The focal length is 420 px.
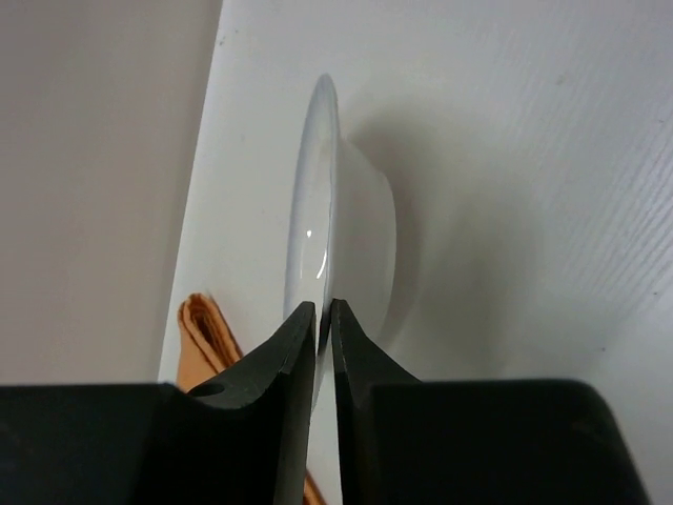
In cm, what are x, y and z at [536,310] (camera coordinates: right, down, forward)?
(8.3, 2.3, 17.3)

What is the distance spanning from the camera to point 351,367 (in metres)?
0.09

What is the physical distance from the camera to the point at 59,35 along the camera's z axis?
0.42 m

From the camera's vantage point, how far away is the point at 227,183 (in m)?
0.46

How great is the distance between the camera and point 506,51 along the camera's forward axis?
18.6 centimetres

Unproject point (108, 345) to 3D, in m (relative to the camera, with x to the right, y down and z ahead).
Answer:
(-0.364, 0.142, 0.652)

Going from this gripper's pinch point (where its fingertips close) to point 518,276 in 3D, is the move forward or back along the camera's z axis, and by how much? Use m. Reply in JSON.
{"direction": "forward", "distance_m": 0.030}

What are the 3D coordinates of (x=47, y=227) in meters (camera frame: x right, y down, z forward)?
(-0.361, -0.035, 0.511)

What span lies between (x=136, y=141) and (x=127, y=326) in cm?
30.1

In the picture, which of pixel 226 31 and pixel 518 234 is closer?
pixel 518 234

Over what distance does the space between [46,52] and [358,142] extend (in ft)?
1.22

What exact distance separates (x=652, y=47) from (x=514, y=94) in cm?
5.0

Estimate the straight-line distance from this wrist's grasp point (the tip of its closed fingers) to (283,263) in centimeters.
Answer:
20.5

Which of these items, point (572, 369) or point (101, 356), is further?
point (101, 356)

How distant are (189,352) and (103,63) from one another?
343mm

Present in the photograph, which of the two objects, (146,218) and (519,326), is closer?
(519,326)

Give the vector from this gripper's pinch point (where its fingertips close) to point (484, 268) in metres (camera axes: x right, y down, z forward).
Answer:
(0.073, -0.013, 0.044)

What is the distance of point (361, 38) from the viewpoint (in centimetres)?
27.2

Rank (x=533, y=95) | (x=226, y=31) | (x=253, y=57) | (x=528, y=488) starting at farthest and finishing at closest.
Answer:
(x=226, y=31)
(x=253, y=57)
(x=533, y=95)
(x=528, y=488)

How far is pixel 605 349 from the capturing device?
6.00 inches

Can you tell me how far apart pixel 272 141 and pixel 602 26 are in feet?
0.88

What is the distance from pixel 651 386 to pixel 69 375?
2.432 feet

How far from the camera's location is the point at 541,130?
0.17 meters

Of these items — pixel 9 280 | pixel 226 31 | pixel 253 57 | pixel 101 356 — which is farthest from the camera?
pixel 101 356

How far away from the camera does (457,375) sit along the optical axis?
0.673 feet

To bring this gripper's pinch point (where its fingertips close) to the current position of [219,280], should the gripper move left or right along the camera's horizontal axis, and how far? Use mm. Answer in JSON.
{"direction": "left", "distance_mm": 130}

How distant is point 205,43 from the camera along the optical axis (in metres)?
0.49
